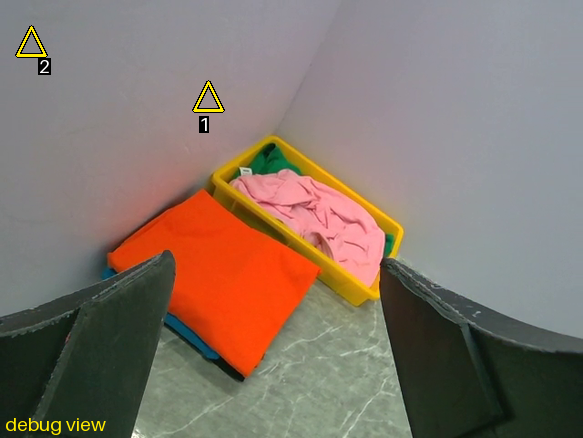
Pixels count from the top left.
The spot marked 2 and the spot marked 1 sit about 24.3 cm from each other.
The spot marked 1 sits 46.0 cm from the camera.
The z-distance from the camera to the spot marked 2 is 22.9 cm.
